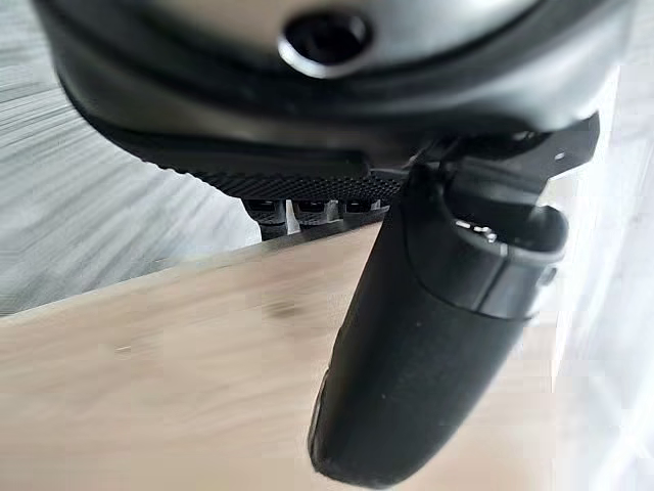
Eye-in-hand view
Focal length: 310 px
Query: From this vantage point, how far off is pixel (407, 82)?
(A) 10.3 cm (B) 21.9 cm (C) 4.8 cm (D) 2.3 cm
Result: (C) 4.8 cm
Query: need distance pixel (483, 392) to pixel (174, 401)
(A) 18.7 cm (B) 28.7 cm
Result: (A) 18.7 cm
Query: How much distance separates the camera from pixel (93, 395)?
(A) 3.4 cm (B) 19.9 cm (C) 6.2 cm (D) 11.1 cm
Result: (B) 19.9 cm
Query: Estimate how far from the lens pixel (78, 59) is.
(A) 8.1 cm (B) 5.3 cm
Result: (B) 5.3 cm
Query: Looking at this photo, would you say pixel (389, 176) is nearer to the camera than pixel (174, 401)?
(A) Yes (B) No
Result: (A) Yes
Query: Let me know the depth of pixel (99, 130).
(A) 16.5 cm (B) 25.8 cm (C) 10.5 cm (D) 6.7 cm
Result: (D) 6.7 cm
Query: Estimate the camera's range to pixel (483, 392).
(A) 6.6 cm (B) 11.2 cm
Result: (A) 6.6 cm
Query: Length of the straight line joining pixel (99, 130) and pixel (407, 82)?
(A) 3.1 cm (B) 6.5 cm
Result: (B) 6.5 cm
